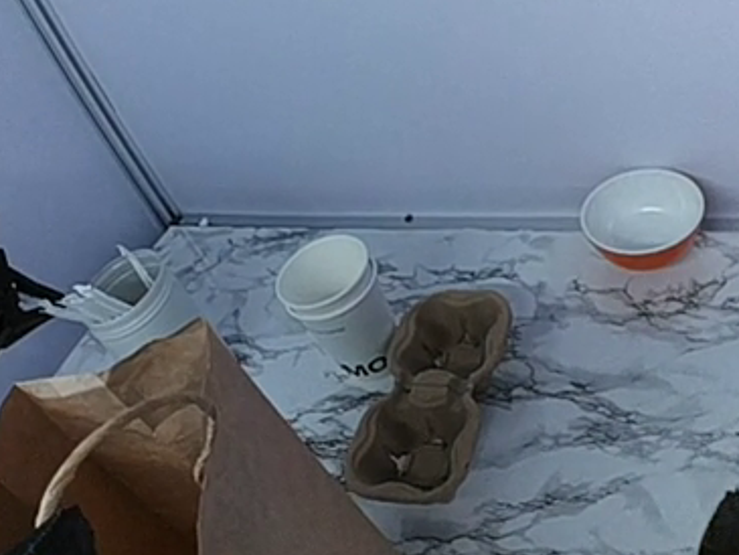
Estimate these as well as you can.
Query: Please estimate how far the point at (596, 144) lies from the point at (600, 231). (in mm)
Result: 90 millimeters
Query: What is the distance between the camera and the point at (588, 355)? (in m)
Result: 0.590 meters
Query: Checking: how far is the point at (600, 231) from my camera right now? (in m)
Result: 0.634 meters
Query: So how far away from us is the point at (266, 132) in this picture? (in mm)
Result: 860 millimeters
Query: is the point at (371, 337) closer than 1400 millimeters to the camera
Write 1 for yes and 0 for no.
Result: 1
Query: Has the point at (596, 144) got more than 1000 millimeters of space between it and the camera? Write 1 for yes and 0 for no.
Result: 0
